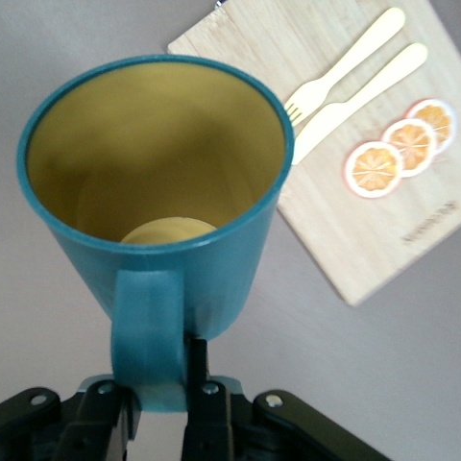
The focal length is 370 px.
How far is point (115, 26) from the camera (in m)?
0.361
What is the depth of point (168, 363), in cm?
9.7
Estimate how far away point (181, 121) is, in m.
0.145
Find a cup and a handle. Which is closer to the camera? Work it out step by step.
Cup: at (154, 162), depth: about 16.3 cm
Handle: at (147, 348), depth: about 9.5 cm
Comparison: 9.5 < 16.3
Closer: handle
